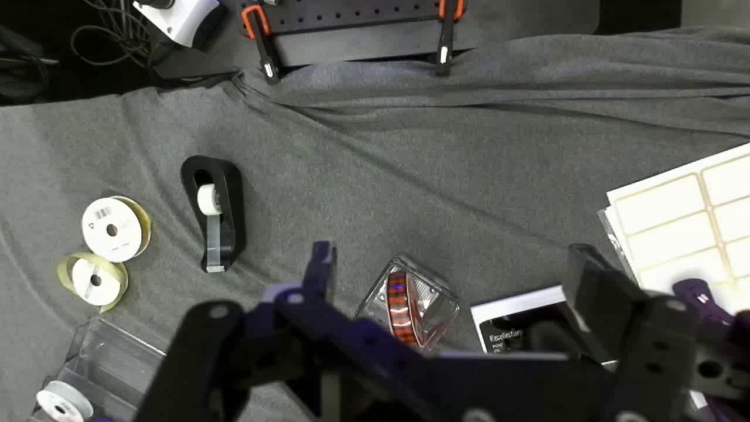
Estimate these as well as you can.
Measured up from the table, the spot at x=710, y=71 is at 2 centimeters.
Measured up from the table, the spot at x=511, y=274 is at 0 centimeters.
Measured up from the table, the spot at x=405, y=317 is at 12 centimeters.
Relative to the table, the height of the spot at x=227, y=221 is 5 centimeters.
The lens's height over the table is 60 centimeters.
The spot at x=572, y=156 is 0 centimeters above the table.
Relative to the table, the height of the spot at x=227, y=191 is 5 centimeters.
